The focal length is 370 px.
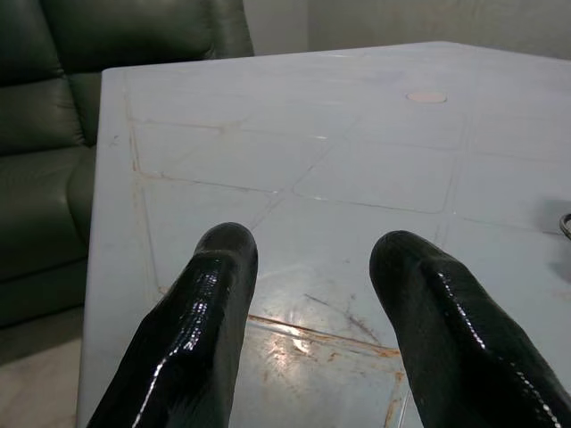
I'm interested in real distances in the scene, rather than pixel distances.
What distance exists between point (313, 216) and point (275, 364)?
0.11 m

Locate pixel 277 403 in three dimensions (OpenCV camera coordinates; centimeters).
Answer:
(-0.5, 7.1, 13.2)

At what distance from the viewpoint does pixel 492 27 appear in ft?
2.94

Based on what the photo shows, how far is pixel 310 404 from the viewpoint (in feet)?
0.43

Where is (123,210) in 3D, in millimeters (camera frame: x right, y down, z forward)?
(-115, 0, 245)

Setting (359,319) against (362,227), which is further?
(362,227)

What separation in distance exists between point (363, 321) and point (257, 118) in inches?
11.63

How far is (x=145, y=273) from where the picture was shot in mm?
192

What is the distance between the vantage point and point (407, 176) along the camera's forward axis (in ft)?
0.92

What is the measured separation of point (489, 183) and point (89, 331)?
0.27m

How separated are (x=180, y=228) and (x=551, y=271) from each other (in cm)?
21.1

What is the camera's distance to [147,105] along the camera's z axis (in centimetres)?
45.6

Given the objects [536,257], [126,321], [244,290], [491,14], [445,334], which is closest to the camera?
[445,334]

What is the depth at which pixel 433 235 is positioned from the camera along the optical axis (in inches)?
8.56

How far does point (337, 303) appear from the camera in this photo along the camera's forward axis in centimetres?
17.4

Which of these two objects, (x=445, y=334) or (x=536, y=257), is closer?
(x=445, y=334)

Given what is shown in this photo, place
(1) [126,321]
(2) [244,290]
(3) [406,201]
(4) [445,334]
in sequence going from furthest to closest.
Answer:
1. (3) [406,201]
2. (1) [126,321]
3. (2) [244,290]
4. (4) [445,334]

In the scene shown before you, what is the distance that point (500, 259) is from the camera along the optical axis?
0.20 metres

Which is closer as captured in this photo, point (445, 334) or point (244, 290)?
point (445, 334)

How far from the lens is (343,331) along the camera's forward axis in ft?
0.52

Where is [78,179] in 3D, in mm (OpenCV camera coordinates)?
(-527, -78, 886)

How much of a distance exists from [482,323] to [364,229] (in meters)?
0.16

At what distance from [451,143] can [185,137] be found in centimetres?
25.6
